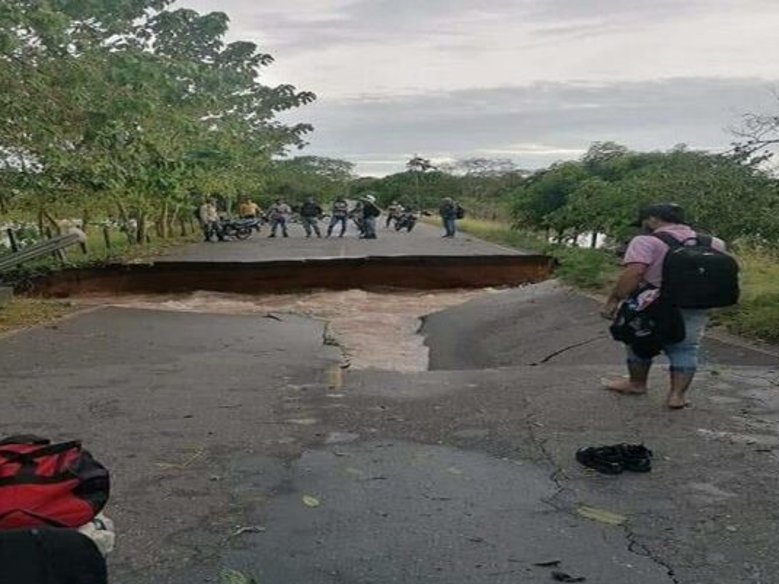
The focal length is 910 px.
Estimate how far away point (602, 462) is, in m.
5.012
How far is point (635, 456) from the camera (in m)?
5.012
